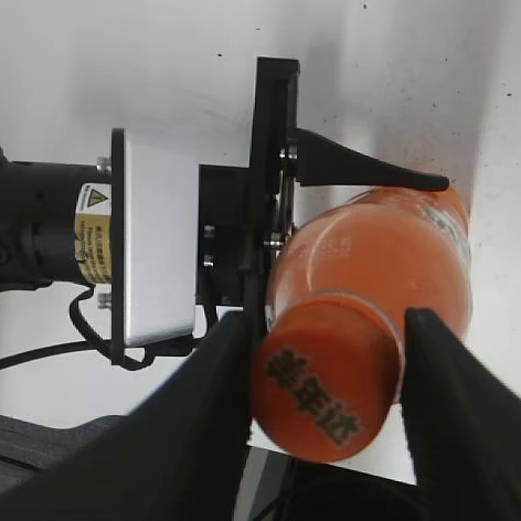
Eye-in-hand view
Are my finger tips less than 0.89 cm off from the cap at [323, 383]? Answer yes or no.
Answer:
No
